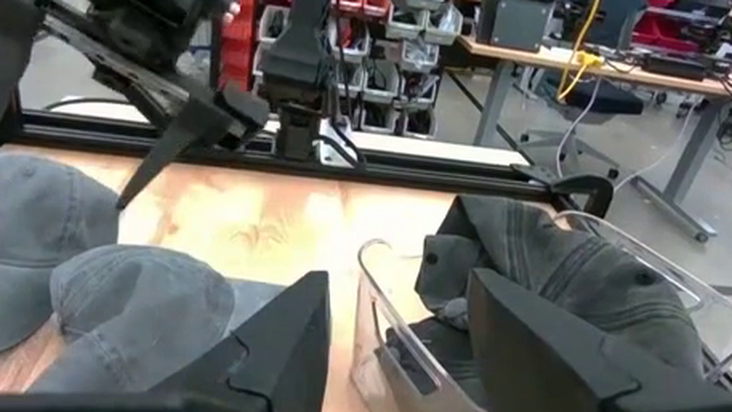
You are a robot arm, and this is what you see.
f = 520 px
quick q: point <537, 7> under 1000 mm from the cam?
=> No.
For point <692, 252> and point <58, 236>, how much farther from the camera is the first? (in millimeters)
=> 2046 mm.
Depth estimate for point <638, 79>, please. (in millimeters)
=> 2139 mm.
Is point <524, 167> set back farther from the camera than point <348, 287>?
=> Yes.
I want to know how far point <516, 222> is from the camera. (in millimeters)
=> 371 mm.
How far would I have to move to get from point <692, 252> to point <638, 79> in a straight line? (in millimeters)
=> 890 mm.
